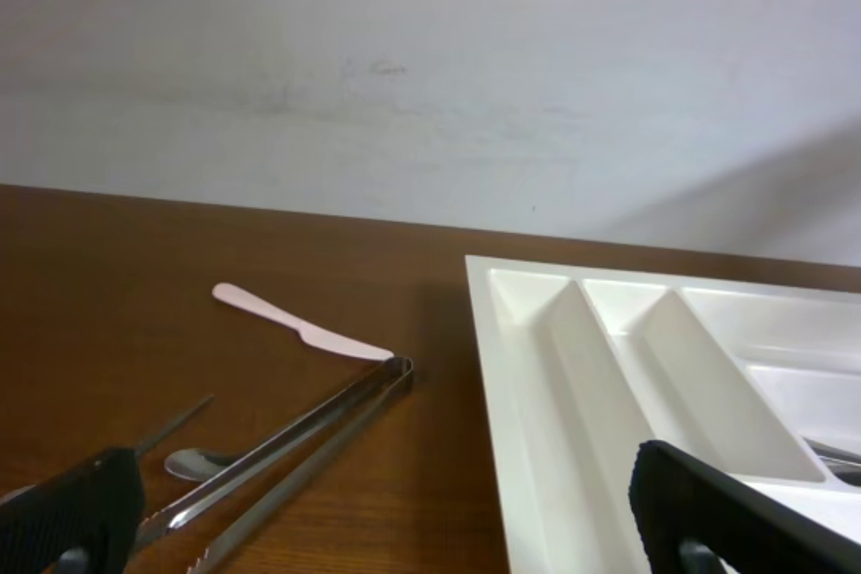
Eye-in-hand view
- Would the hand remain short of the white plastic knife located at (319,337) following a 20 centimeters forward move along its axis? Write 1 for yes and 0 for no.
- 1
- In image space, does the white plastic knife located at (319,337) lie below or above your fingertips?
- The white plastic knife located at (319,337) appears above the fingertips in the shot.
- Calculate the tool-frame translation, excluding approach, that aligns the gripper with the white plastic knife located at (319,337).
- Go 2.2 inches left and 5.6 inches down.
